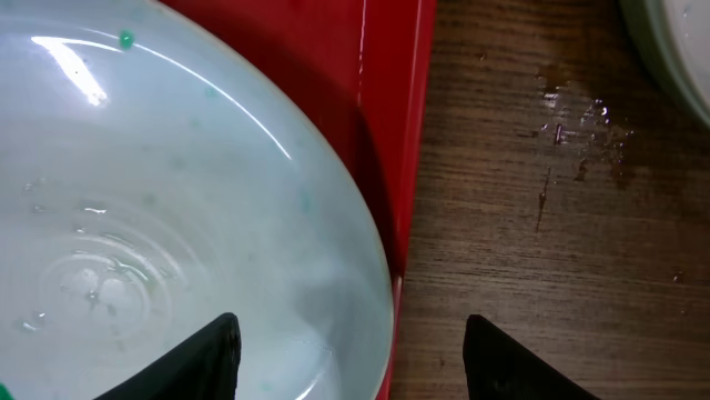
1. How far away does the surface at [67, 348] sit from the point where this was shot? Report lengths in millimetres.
124mm
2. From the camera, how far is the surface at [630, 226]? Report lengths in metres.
0.124m
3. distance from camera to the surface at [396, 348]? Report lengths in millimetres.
137mm
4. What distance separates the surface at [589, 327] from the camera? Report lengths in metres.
0.140m
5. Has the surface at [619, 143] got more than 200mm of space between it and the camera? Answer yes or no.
No
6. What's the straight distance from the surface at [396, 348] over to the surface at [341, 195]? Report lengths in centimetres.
7.2cm
